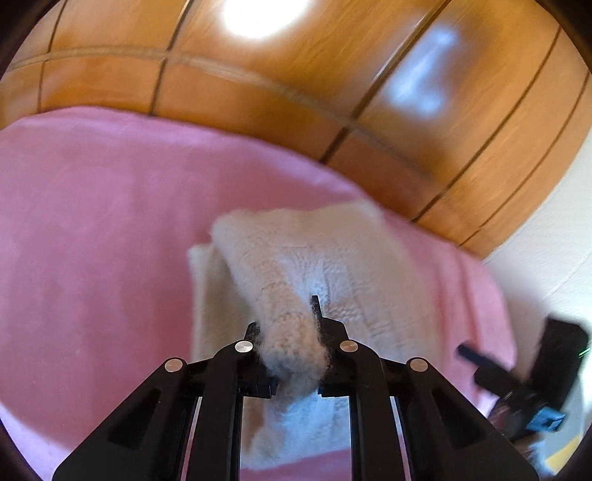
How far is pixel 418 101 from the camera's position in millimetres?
353

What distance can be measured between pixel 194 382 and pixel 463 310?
23.82 inches

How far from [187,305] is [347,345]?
15.6 cm

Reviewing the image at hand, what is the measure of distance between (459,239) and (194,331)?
0.92 metres

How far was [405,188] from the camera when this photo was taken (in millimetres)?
531

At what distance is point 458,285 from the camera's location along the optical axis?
50.7 centimetres

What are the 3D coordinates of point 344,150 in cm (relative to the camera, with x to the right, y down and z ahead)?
(10.3, -20.1, 44.6)

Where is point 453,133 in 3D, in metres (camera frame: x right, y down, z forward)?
(0.383, -0.271, 0.400)

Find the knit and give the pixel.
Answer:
(296, 259)

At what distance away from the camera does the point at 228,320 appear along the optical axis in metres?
0.16

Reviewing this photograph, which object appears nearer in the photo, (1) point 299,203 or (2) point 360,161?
(1) point 299,203

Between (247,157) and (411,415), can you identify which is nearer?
(411,415)

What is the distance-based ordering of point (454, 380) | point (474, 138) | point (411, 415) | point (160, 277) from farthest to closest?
point (474, 138) → point (454, 380) → point (160, 277) → point (411, 415)

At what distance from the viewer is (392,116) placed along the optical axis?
1.262ft

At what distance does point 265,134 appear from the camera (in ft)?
1.33

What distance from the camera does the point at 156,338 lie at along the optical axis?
14.9 centimetres

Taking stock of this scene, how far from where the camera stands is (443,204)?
0.57 metres

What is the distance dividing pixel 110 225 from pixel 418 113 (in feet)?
1.84
